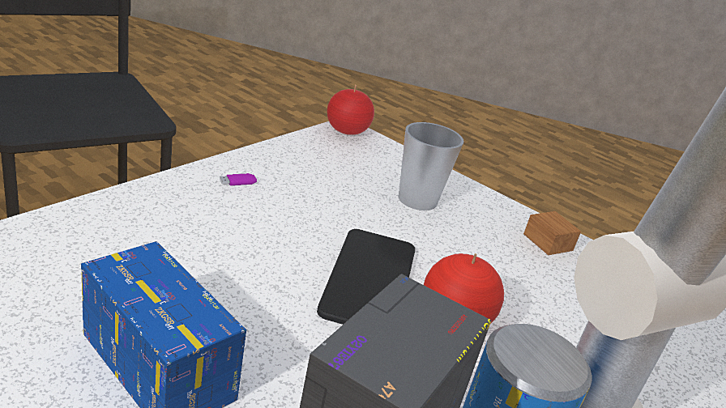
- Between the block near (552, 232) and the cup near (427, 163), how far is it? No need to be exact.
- 17 cm.
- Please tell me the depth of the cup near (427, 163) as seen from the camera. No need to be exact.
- 79 cm.
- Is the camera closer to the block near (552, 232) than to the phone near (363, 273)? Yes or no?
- No.
